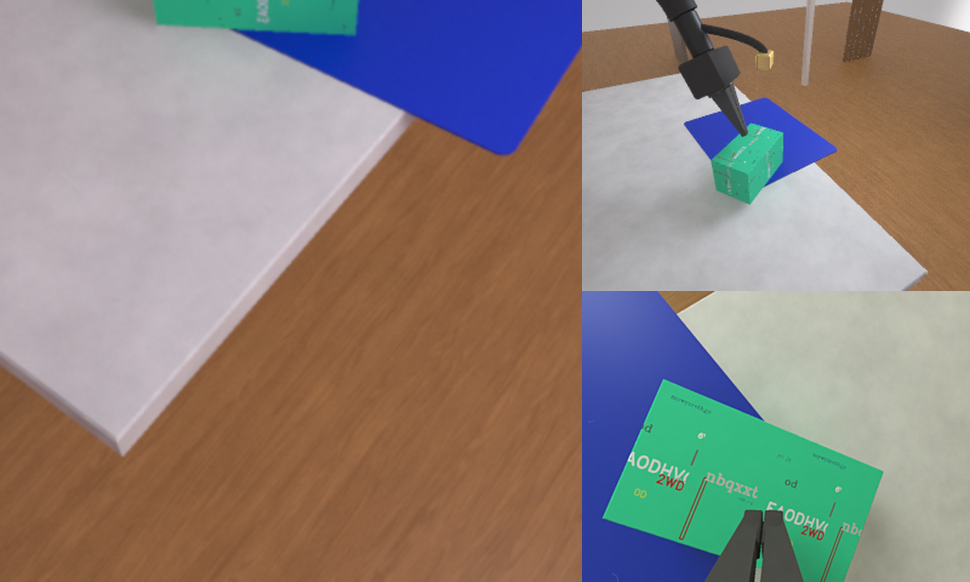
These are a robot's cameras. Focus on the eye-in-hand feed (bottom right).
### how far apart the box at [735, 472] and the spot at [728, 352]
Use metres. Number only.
0.133

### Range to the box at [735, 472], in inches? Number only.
6.2

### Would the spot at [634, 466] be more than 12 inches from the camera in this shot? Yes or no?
No

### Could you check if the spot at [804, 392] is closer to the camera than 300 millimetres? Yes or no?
Yes

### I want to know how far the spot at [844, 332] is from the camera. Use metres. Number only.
0.265

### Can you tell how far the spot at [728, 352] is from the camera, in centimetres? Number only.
24.4

